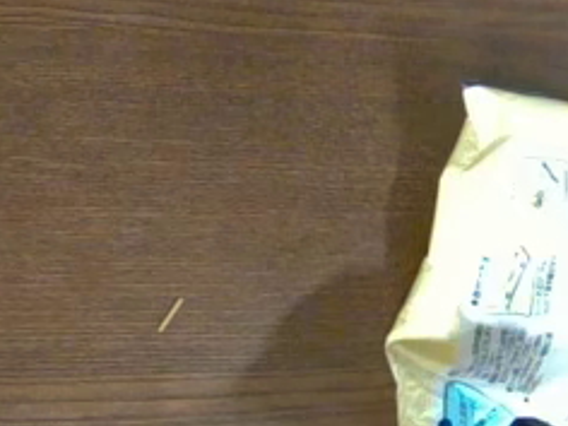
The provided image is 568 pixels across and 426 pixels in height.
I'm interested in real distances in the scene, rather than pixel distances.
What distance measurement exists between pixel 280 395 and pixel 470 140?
125mm

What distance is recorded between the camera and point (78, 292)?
12.13 inches

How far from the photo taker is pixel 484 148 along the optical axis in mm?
315

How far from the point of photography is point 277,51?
0.326m

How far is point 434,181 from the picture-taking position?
0.342 metres

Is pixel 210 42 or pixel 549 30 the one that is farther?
pixel 549 30

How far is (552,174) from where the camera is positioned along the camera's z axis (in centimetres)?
31.5

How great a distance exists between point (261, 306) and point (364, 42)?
0.117 meters

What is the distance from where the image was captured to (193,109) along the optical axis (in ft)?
1.044

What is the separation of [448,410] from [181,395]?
0.101m

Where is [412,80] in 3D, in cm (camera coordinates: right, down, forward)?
(5.1, -5.5, 34.0)

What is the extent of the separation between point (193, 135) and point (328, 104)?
0.188ft

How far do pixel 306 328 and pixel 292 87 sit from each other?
3.89 inches

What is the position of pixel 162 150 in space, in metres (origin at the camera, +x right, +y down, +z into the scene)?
(-0.050, -0.025, 0.315)

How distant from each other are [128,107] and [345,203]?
0.097 m

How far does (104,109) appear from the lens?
1.016 feet

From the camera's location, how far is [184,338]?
0.319 m

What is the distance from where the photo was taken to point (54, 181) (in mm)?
305

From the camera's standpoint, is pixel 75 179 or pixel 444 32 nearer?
pixel 75 179

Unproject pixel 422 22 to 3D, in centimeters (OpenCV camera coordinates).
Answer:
(5.5, -7.9, 34.1)
